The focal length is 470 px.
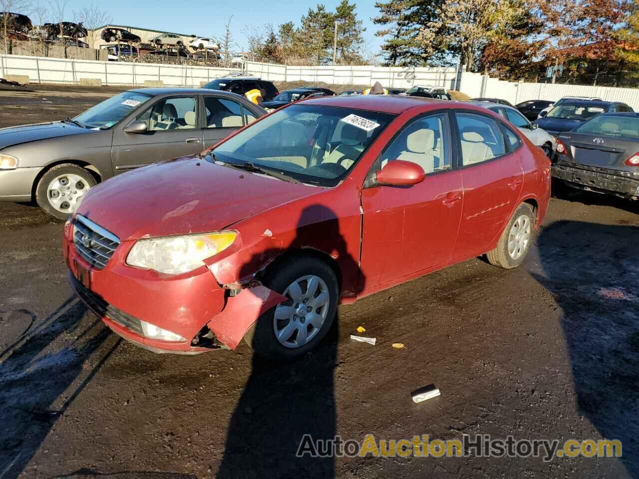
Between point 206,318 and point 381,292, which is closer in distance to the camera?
point 206,318

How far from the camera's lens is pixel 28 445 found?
2406 millimetres

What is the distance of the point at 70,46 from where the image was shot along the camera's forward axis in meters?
39.1

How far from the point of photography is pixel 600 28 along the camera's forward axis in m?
37.9

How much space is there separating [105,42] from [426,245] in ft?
173

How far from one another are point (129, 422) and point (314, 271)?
1399 mm

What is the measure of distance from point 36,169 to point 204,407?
169 inches

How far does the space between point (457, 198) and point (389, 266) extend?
2.97 ft

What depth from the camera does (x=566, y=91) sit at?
34.3 meters

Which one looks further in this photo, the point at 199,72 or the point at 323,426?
the point at 199,72

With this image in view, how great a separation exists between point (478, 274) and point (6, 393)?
4274mm

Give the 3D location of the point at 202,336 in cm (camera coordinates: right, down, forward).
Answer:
(-72, 59, 288)

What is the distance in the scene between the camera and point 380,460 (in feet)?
8.11

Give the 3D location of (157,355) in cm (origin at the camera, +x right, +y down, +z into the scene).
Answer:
(-113, 81, 329)

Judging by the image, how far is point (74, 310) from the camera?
376cm

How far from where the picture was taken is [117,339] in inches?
134

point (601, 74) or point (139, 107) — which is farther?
point (601, 74)

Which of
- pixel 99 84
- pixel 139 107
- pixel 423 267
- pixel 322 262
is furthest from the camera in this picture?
pixel 99 84

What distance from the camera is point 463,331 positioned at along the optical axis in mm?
3846

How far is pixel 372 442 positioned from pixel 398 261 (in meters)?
1.54

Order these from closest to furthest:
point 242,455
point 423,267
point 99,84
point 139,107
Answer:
point 242,455 → point 423,267 → point 139,107 → point 99,84

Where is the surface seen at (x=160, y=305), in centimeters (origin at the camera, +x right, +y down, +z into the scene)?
(-91, 38, 270)

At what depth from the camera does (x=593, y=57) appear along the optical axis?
3816cm
